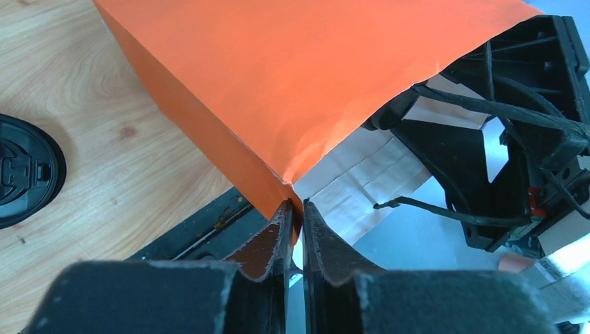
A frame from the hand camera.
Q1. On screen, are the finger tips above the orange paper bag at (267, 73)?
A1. No.

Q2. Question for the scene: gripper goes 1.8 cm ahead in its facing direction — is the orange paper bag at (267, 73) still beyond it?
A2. yes

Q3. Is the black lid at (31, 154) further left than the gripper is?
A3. yes

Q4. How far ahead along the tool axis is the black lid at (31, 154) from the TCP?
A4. 9 cm or so.

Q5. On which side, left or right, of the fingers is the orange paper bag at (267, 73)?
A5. Left, no doubt.

